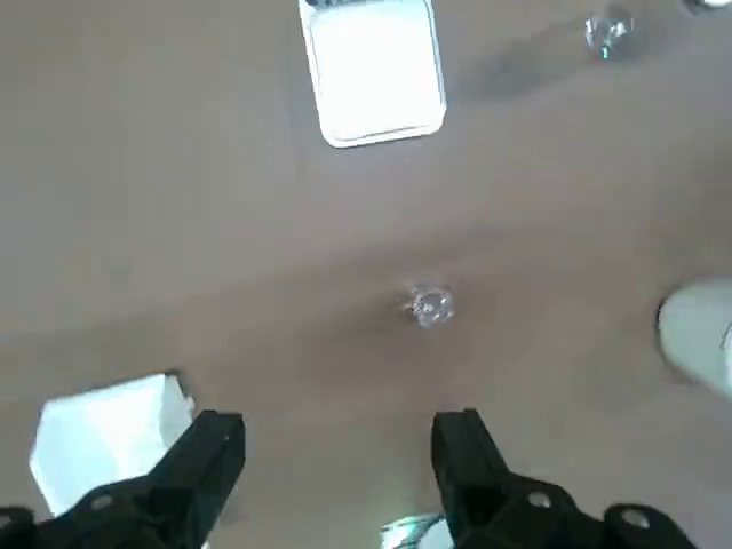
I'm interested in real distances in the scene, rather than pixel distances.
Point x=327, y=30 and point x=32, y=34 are 13 inches apart.
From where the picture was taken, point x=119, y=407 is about 22 inches away.
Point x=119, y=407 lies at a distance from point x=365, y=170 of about 17 inches.
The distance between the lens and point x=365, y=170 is 22 inches.
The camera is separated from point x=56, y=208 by 22 inches.
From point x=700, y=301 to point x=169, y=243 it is 27 inches.
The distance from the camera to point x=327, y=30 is 20 inches.
